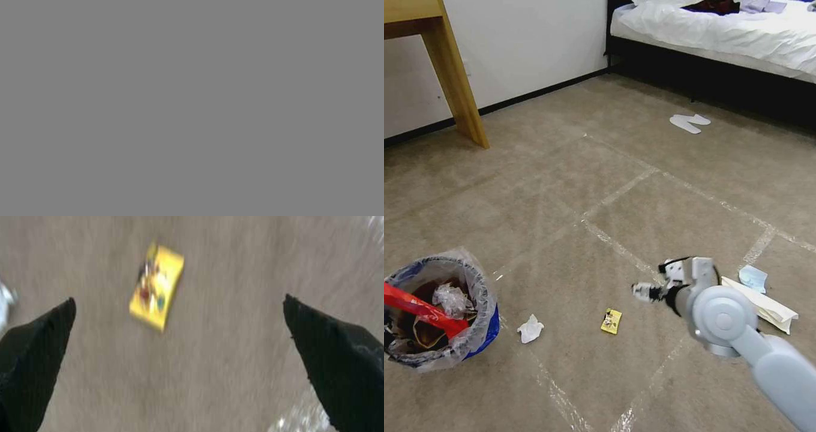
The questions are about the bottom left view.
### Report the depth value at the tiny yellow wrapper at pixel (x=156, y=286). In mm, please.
377

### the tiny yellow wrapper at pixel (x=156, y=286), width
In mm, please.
57

